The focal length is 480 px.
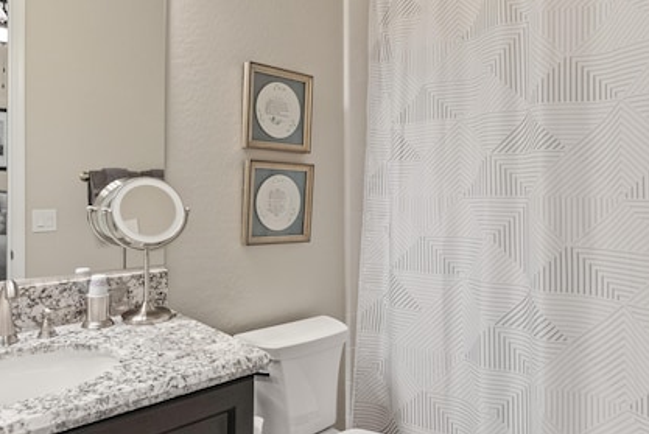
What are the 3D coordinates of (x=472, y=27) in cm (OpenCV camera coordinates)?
(48, -63, 170)

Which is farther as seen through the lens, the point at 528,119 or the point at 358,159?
the point at 358,159

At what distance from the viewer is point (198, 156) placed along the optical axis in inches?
62.1

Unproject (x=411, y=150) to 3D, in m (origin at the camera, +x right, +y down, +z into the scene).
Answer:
(0.32, -0.24, 1.85)

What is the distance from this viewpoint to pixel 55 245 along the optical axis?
1.26 metres

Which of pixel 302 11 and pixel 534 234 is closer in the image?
pixel 534 234

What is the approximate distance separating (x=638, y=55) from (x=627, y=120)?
0.17 metres

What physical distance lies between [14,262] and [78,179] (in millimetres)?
276

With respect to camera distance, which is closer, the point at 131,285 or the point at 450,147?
the point at 131,285

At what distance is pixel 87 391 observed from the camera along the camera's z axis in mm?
812

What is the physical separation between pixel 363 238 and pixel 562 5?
39.9 inches

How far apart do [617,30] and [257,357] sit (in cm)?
128

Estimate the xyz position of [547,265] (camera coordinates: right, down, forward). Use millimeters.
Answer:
(649, 146, 1482)

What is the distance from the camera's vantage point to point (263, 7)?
1.77 metres

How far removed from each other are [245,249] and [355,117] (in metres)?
0.75

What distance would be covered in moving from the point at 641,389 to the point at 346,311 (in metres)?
1.04

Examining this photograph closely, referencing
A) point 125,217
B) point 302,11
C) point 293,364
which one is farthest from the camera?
point 302,11

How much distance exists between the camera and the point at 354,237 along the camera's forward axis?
206 cm

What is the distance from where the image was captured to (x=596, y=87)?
1.43 metres

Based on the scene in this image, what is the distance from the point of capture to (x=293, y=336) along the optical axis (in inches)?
63.1

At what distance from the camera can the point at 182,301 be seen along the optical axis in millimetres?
1531

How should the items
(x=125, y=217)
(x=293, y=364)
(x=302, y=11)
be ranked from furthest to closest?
(x=302, y=11) → (x=293, y=364) → (x=125, y=217)

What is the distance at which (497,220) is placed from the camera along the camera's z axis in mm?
1602
